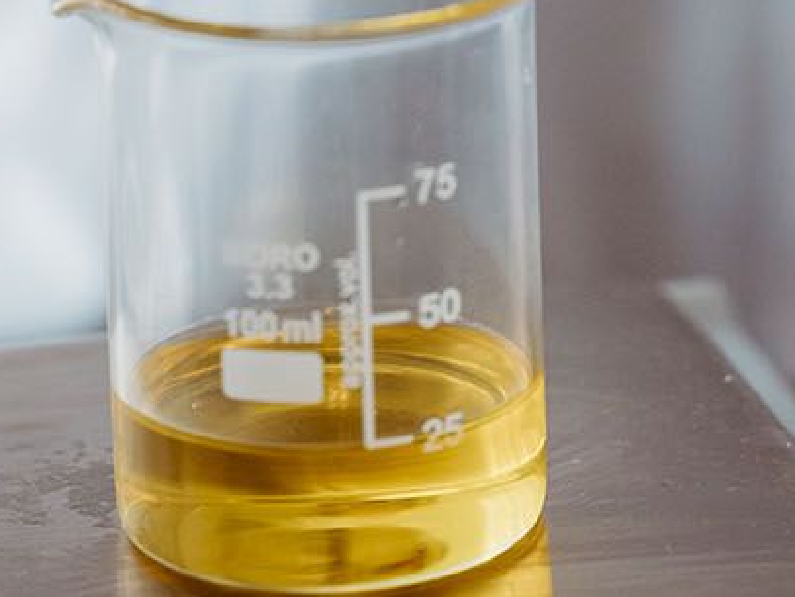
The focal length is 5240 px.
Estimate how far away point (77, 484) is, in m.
0.592
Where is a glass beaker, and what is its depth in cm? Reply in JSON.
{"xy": [318, 226], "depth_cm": 56.6}
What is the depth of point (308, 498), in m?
0.563
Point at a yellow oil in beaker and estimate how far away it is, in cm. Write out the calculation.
Location: (335, 466)
Edge pixels: (114, 480), (543, 449)
Apparent span = √((543 − 114)² + (480 − 449)²) = 430 px
Physical span ≈ 4.7 cm
Depth = focal length × physical span ÷ apparent span = 5240 × 4.7 ÷ 430 = 57.3 cm
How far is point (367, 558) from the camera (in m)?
0.564
